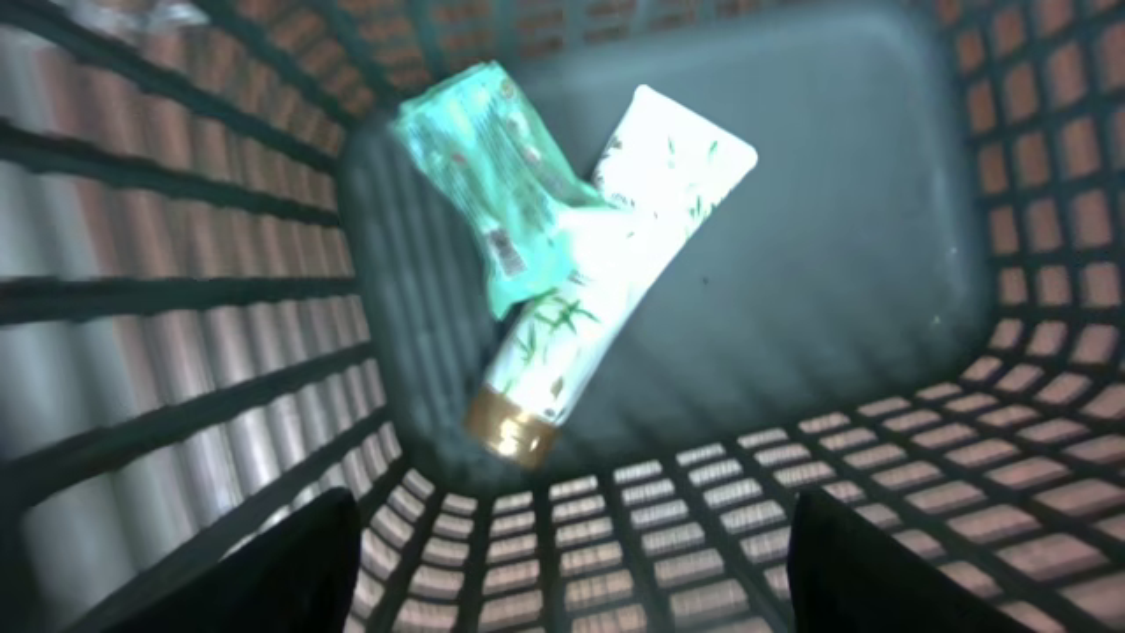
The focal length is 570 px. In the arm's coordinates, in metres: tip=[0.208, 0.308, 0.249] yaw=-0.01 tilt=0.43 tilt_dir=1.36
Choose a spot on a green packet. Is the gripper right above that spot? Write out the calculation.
Green packet: pixel (470, 130)
Spot straight below the gripper: (527, 372)
Error right in the image ≈ -0.029 m
Error up in the image ≈ 0.123 m
Image right, in the arm's axes = (cos(yaw), sin(yaw)) = (cos(-0.01), sin(-0.01)) = (1.000, -0.010)
Image up, in the arm's axes = (-sin(yaw), cos(yaw)) = (0.010, 1.000)
Move = error right × image right + error up × image up = -0.029 × (1.000, -0.010) + 0.123 × (0.010, 1.000) = (-0.028, 0.123) m
New position = tip + move = (0.208, 0.308) + (-0.028, 0.123) = (0.180, 0.431) m
Length of the move = √((-0.028)² + 0.123²) = 0.126 m
Lined up (within 0.02 m)? 0.126 ≥ 0.02, so no
